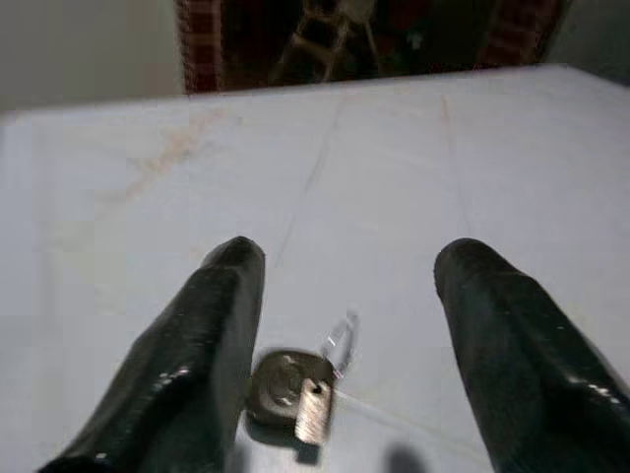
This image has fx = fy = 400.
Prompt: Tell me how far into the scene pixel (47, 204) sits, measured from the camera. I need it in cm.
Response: 24.2

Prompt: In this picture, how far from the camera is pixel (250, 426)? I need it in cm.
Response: 15.0

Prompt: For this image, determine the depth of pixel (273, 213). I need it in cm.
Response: 26.0

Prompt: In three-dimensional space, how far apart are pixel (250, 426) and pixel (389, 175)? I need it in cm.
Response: 21.9

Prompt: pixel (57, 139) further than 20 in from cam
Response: no

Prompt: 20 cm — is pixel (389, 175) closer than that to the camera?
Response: no

